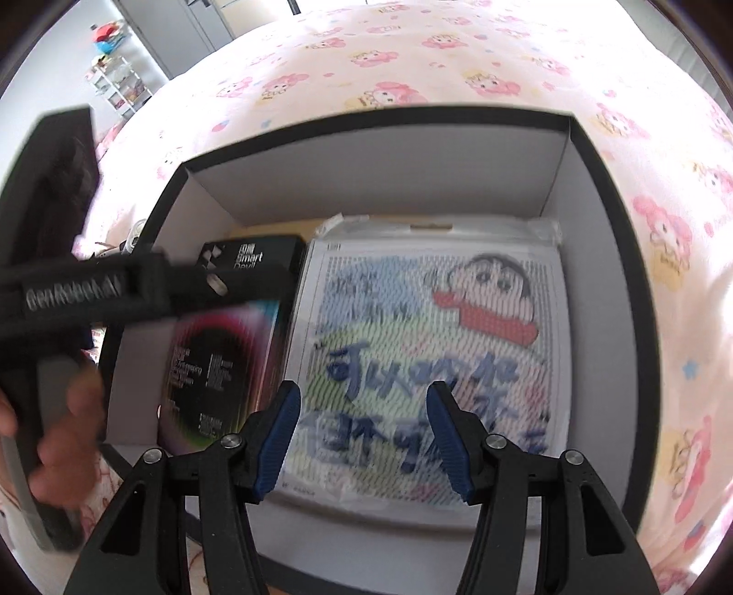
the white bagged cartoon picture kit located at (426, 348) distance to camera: 0.147 m.
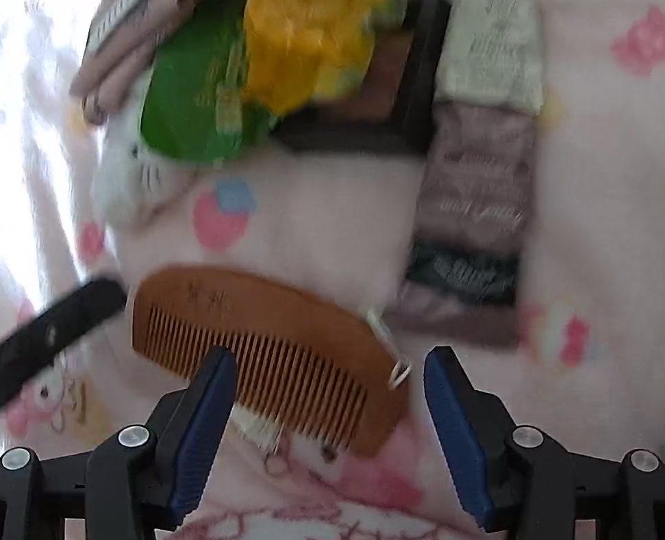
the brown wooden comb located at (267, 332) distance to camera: 0.159 m.
